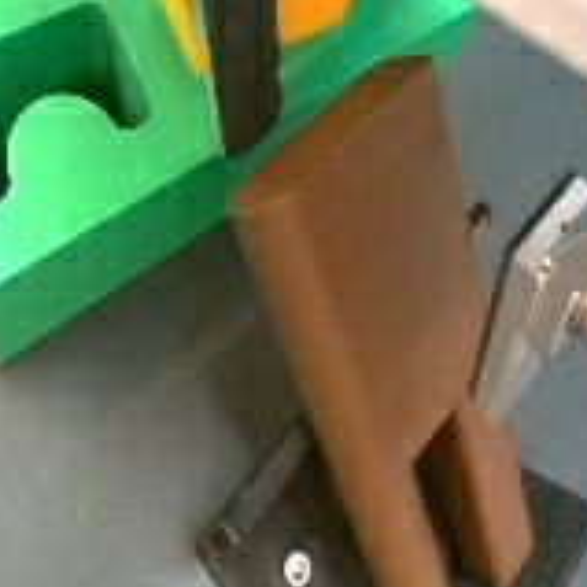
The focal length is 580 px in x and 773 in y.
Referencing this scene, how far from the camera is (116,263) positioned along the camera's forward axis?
0.213 meters

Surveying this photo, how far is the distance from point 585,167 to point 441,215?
20.4 cm

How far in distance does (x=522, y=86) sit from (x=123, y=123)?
21.7cm

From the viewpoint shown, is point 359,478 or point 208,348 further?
point 208,348

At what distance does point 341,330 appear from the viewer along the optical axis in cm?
14.6

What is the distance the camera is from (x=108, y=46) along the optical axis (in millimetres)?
217

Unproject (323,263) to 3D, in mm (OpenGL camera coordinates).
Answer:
(7, 5, -140)

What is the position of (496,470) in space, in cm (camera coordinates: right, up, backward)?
(7.1, -4.6, -19.4)

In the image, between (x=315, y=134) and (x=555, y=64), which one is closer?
(x=315, y=134)

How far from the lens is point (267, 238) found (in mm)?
135

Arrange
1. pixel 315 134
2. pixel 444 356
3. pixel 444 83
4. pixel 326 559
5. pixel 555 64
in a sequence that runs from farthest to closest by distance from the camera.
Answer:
pixel 555 64, pixel 444 83, pixel 326 559, pixel 444 356, pixel 315 134

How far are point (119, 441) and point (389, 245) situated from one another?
0.400 feet

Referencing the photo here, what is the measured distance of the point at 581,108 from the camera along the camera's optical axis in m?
0.331

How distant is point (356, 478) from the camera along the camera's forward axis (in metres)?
0.164

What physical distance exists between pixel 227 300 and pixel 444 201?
0.360 feet

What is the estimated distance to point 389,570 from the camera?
178 mm

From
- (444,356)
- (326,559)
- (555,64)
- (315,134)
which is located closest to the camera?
(315,134)

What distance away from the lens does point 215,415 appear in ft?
0.748

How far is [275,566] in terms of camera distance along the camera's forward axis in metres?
0.211

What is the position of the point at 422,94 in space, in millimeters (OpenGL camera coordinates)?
(34, 39, -150)

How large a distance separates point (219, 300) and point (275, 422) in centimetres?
4.4

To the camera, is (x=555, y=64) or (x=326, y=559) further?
(x=555, y=64)

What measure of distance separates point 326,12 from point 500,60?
165mm
